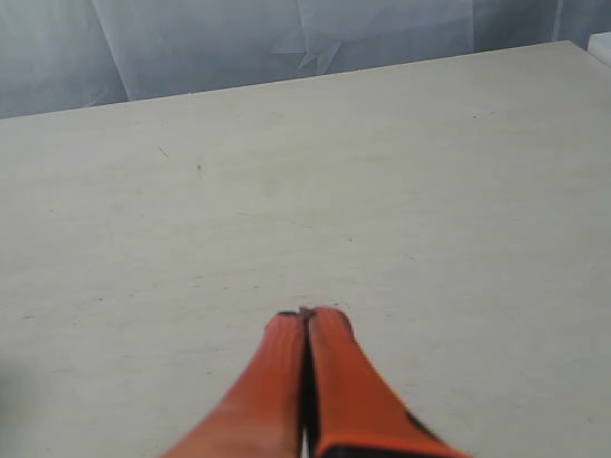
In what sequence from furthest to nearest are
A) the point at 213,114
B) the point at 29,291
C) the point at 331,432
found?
the point at 213,114
the point at 29,291
the point at 331,432

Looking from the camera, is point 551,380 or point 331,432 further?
point 551,380

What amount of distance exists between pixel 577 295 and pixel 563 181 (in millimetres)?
125

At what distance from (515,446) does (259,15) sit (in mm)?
569

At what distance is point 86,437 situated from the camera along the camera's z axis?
1.009ft

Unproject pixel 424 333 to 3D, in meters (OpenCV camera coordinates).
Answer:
(0.072, 0.062, 0.334)

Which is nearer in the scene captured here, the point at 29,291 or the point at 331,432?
the point at 331,432

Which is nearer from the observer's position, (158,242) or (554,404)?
(554,404)

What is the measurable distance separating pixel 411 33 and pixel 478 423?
54.4 cm

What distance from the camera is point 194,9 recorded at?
0.67 metres

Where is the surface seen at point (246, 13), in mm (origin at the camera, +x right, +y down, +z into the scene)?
(-73, -266, 674)

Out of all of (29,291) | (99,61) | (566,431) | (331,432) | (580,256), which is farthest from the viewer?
(99,61)

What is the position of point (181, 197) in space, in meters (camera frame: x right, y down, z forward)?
(-0.108, -0.027, 0.480)

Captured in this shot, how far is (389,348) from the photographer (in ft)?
1.08

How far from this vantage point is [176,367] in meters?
0.34

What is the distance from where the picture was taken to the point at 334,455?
6.9 centimetres

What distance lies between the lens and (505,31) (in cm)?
70.7

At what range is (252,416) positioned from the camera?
77mm

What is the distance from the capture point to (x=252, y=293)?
1.240 ft

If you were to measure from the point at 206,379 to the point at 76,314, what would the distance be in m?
0.12

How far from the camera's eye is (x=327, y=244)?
408 mm

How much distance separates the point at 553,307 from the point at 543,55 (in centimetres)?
39.6

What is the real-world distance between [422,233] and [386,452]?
346 millimetres
